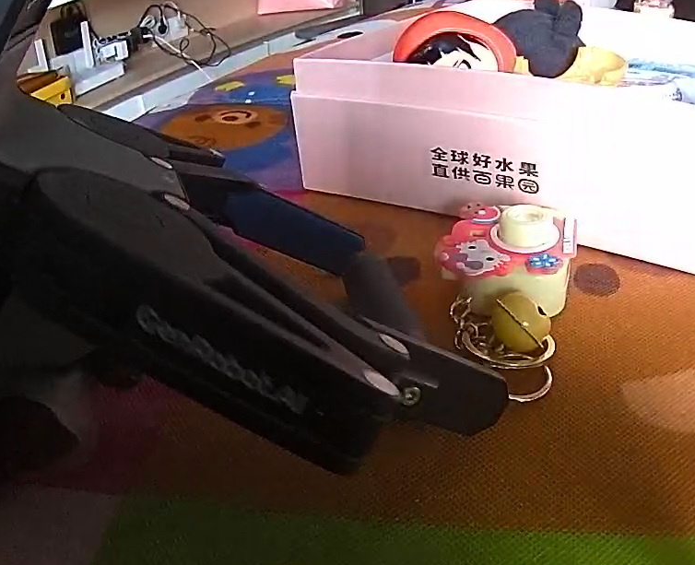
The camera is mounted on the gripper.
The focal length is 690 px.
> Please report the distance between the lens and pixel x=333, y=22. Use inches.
98.5 inches
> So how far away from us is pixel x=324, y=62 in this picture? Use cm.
30.5 centimeters
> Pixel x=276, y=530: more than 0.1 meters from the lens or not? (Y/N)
Y
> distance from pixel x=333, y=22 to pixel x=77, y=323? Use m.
2.580 meters
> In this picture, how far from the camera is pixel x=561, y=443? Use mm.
181 millimeters
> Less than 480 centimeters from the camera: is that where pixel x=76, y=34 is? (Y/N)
Y
